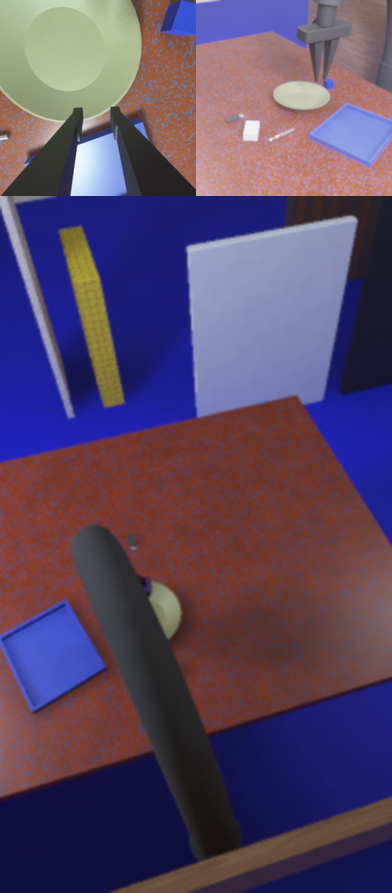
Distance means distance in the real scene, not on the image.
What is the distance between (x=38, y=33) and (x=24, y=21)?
16 mm

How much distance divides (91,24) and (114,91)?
8.1cm

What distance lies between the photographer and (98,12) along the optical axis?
0.470 ft

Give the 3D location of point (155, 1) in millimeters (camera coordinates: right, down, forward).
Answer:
(63, -105, 149)

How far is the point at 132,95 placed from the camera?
190 mm

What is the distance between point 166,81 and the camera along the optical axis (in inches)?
7.24

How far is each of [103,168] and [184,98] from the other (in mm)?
174

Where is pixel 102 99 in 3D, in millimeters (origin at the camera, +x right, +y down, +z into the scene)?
(6, 2, 173)

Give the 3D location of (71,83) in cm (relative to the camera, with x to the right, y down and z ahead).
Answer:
(-3.4, -1.9, 17.6)

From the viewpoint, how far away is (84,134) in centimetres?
21.2

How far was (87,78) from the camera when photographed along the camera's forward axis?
175 millimetres

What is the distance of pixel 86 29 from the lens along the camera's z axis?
6.03 inches

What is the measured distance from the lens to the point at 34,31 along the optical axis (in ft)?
0.499

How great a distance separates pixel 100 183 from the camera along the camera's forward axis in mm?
252

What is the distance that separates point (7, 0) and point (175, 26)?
167 millimetres

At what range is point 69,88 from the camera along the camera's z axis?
0.179m

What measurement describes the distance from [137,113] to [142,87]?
0.041 metres
